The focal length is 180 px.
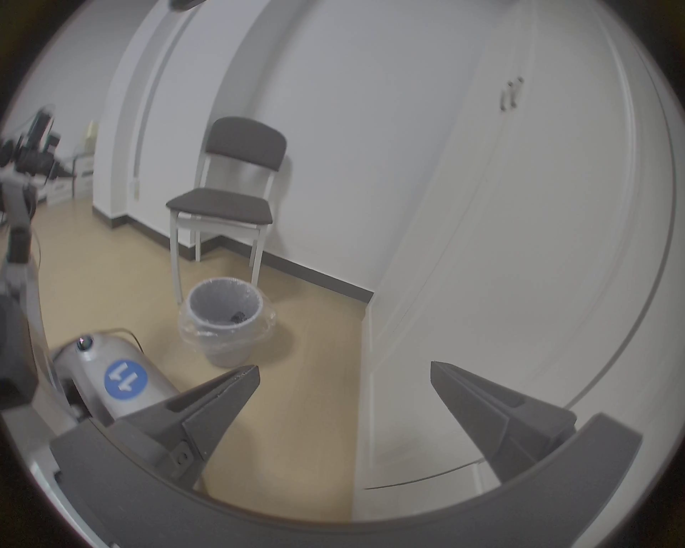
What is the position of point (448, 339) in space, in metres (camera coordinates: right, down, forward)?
(0.198, 0.121, 0.309)

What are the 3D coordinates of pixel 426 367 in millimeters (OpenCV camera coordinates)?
(169, 189, 334)

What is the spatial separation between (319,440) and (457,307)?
54.7cm

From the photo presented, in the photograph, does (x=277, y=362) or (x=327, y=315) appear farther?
(x=327, y=315)

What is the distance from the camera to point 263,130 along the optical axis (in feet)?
2.331

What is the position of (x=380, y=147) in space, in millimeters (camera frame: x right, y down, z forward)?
(191, -650, 824)

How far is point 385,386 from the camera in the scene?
450 mm

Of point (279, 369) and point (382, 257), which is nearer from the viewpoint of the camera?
point (279, 369)

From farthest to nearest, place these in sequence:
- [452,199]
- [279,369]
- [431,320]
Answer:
[279,369]
[452,199]
[431,320]

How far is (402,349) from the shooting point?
0.452 metres

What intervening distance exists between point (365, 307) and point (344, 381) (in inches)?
22.26

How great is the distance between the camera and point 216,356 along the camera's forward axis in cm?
47.9

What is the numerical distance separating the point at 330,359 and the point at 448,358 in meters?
0.556

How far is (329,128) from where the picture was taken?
0.806m

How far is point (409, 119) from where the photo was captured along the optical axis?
73.9 cm

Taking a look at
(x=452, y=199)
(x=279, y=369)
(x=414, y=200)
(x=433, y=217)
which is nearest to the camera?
(x=452, y=199)

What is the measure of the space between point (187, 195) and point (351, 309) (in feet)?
3.309

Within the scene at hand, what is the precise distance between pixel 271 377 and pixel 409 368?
47.2 centimetres

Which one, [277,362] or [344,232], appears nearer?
[277,362]

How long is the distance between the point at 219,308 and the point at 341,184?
2.681 feet

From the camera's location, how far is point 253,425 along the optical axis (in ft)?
1.367

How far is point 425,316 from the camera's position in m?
0.413

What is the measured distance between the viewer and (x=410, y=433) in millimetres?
277
